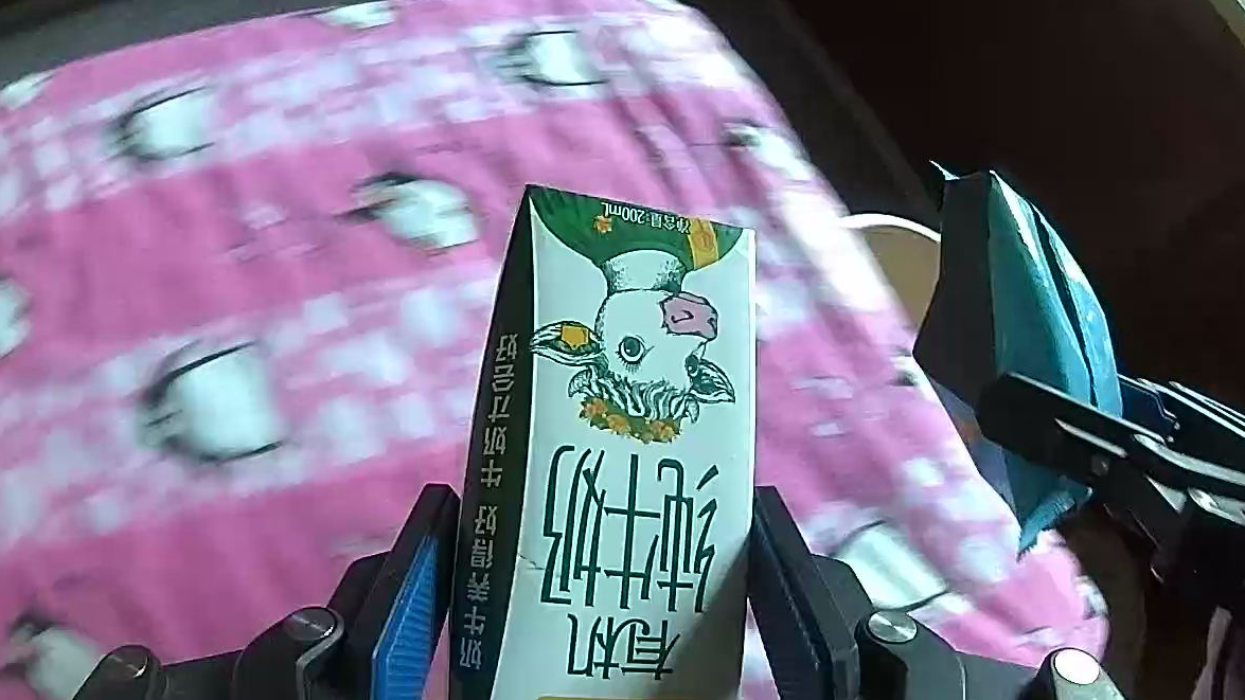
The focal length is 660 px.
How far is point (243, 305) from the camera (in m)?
0.213
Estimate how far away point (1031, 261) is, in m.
0.145
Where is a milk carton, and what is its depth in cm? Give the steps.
Pixel: (605, 498)
Edges: (462, 513), (746, 537)
Size in pixels = √((746 - 462)² + (537 - 513)²) = 285 px
True size ≈ 4.6 cm
Depth = focal length × true size / size in pixels = 660 × 4.6 / 285 = 10.7 cm
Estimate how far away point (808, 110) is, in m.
1.226
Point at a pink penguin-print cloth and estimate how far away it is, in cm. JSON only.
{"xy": [117, 350], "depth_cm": 19.0}
